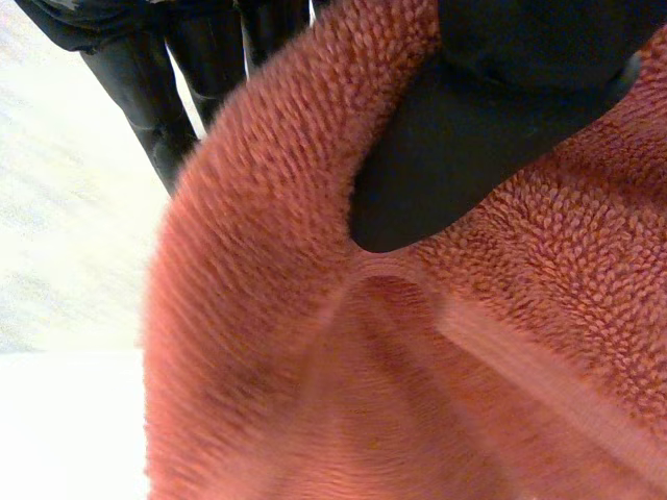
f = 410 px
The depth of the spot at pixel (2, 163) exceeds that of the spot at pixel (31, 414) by 10.8 cm.
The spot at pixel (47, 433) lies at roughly 34.8 cm from the camera.
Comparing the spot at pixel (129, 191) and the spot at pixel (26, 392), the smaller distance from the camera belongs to the spot at pixel (26, 392).
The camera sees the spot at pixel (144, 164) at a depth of 55.8 cm.
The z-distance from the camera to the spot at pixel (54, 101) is 50.6 cm.
